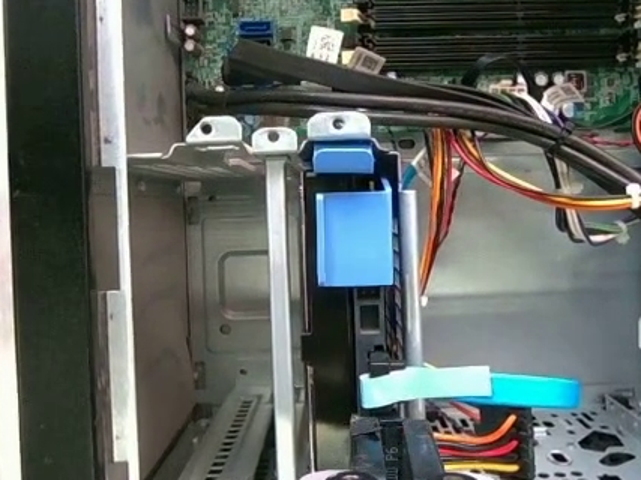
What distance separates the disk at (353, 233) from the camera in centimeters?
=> 16.5 cm.
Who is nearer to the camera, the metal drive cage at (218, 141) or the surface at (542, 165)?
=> The metal drive cage at (218, 141).
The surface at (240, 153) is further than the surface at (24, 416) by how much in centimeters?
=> 3.2 cm.
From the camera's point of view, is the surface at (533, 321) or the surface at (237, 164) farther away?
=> The surface at (533, 321).
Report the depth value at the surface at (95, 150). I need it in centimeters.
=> 15.4 cm.
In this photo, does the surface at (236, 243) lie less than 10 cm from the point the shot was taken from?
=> Nope.
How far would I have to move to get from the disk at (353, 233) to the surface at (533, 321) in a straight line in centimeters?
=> 19.7 cm.
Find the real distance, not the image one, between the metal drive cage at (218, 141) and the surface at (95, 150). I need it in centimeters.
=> 3.2 cm.
